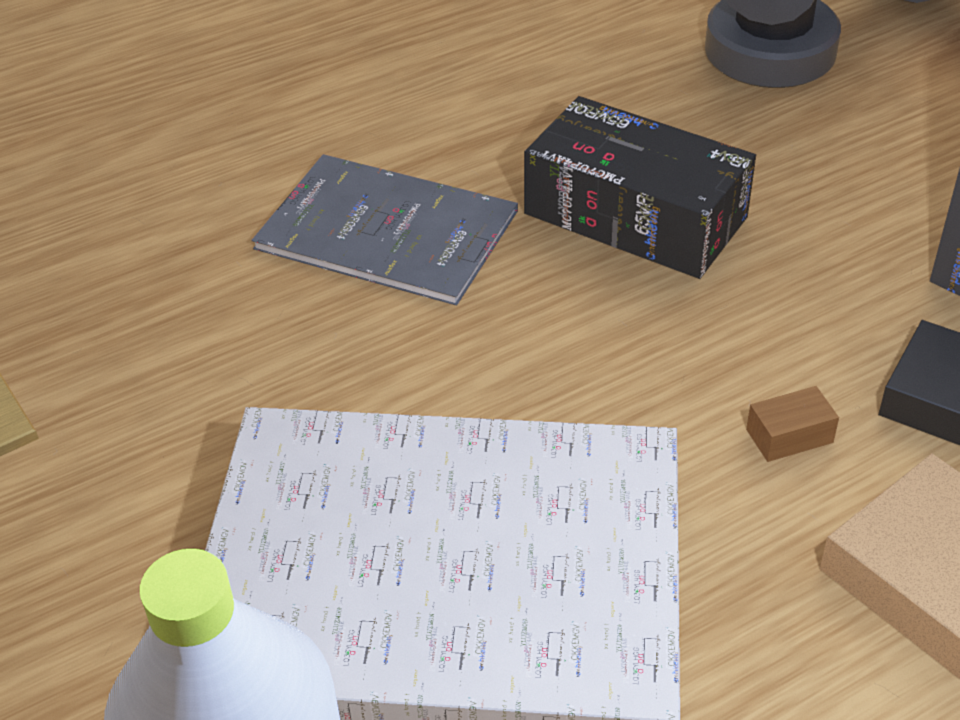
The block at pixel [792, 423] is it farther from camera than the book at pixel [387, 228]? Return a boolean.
false
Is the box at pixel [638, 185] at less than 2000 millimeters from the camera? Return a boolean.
true
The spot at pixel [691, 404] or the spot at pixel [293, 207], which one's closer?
the spot at pixel [691, 404]
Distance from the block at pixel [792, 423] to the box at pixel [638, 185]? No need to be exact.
about 224 millimeters
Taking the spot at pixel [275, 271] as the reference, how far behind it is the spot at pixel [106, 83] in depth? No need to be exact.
about 185 millimeters
